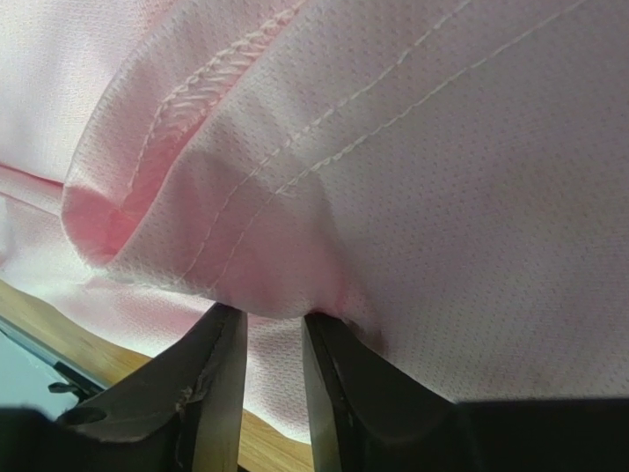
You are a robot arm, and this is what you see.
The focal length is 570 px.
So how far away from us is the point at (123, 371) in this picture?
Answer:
Approximately 44.4 cm.
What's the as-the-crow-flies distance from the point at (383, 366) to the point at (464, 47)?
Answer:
Around 5.1 cm, point to point.
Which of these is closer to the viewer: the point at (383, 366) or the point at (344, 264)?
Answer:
The closer one is the point at (383, 366).
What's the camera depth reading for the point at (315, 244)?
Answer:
12.5 cm, roughly.
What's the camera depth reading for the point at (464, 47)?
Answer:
Depth: 8.6 cm.
